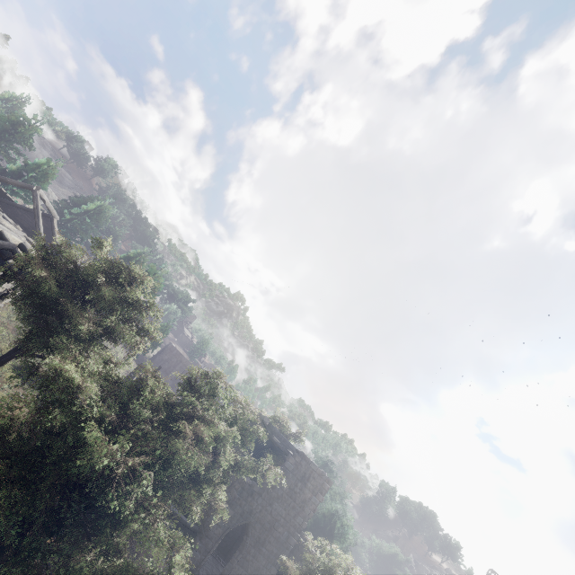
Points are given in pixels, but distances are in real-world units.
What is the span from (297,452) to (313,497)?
3563 mm

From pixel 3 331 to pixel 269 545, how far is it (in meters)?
23.2

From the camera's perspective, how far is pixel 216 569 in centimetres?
2102

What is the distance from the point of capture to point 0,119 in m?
32.6

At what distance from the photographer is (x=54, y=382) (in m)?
8.64

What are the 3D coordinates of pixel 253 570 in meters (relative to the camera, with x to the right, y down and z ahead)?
(-2.29, 19.27, 19.55)

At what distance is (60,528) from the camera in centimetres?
841

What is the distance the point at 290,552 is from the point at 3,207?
37226 mm

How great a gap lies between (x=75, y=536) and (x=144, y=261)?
37.5 metres

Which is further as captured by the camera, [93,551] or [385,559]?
[385,559]

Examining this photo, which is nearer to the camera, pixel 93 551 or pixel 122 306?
pixel 93 551

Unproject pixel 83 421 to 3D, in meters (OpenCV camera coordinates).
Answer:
(-5.72, 3.76, 8.05)

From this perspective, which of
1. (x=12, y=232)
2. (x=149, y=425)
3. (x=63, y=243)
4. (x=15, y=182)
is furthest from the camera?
(x=15, y=182)

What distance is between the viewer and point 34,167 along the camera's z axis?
97.2 feet

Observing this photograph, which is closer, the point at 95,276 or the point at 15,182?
the point at 95,276

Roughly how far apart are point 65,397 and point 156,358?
151 ft

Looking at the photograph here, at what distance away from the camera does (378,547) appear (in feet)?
239

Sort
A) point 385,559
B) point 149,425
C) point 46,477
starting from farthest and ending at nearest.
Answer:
point 385,559, point 149,425, point 46,477

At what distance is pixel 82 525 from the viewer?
7699 millimetres

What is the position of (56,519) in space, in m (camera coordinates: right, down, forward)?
(-6.48, 6.51, 8.05)

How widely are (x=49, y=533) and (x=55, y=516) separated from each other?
0.43 m

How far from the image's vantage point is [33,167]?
97.0 feet

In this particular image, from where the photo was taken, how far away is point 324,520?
3219cm
